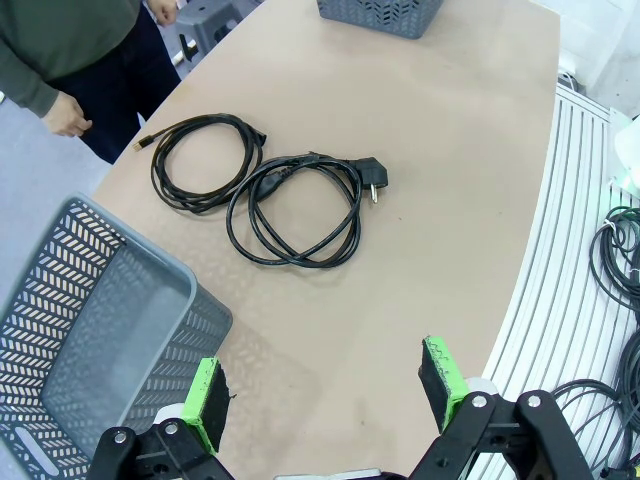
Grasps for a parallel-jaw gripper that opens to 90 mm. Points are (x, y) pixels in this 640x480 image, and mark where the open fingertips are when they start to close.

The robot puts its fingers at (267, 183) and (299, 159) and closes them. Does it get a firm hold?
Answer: No

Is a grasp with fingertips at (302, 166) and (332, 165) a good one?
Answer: No

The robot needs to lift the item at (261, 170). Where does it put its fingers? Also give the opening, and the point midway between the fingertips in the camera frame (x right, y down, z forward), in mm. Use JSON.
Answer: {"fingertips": [[245, 231], [278, 221]], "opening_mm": 42, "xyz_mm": [-70, -22, 436]}

